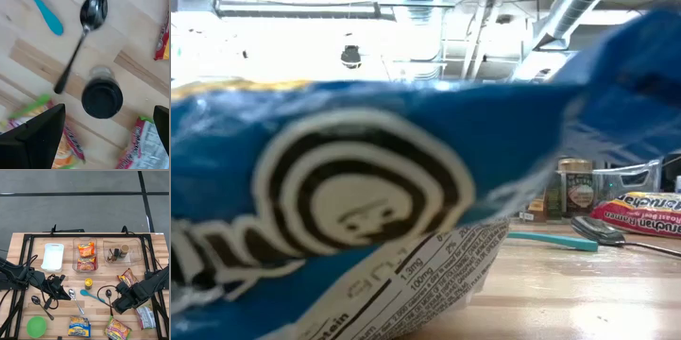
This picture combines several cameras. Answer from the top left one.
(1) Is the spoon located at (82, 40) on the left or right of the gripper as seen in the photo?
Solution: left
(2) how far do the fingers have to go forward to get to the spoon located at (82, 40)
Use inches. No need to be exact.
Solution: 6
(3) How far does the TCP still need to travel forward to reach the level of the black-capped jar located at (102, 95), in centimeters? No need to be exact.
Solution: 5
